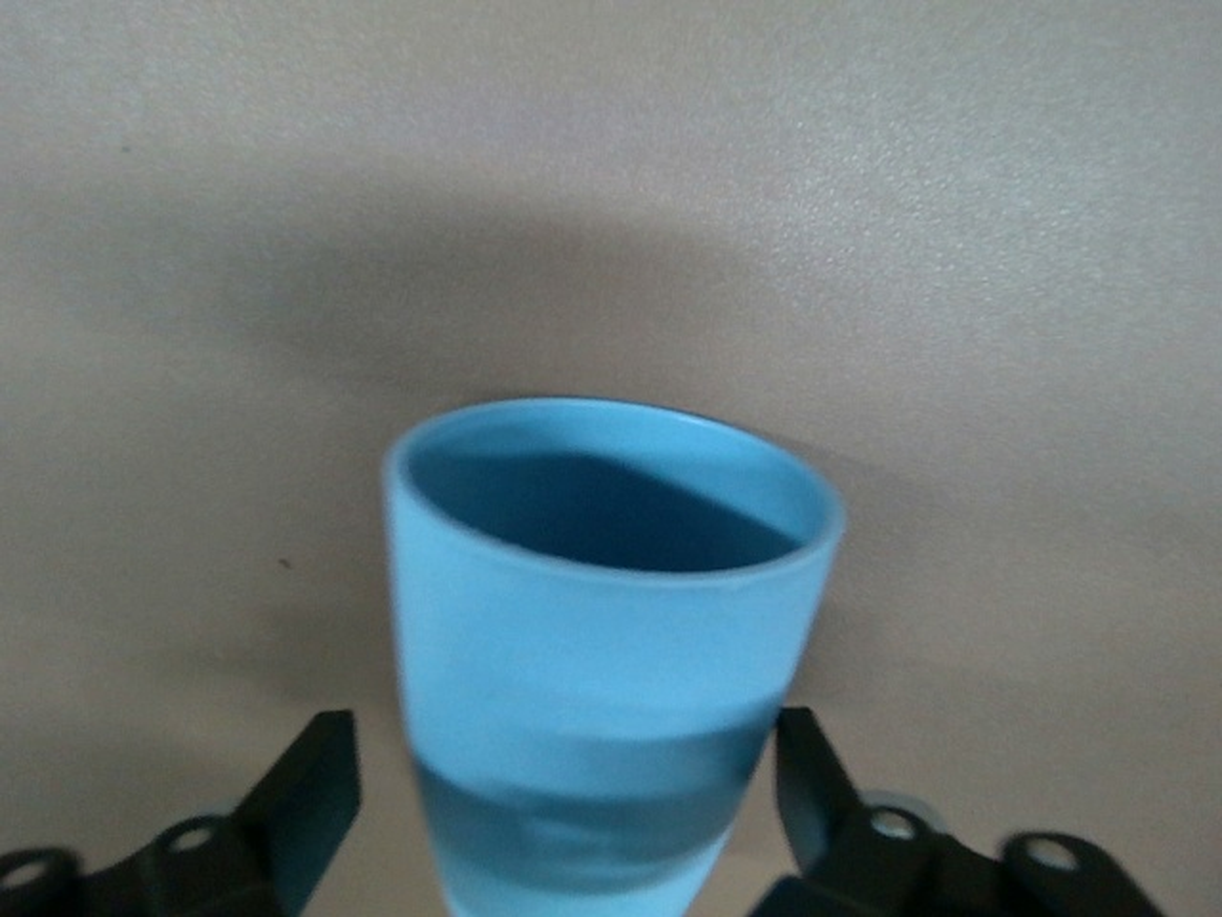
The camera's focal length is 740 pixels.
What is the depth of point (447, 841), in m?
0.14
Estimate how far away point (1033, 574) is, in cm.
17.0
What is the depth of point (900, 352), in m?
0.16
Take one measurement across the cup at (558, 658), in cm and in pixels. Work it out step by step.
Actual span ≈ 7.5 cm
Edges: (398, 658), (799, 658)
Apparent span = 799 - 398 = 401 px
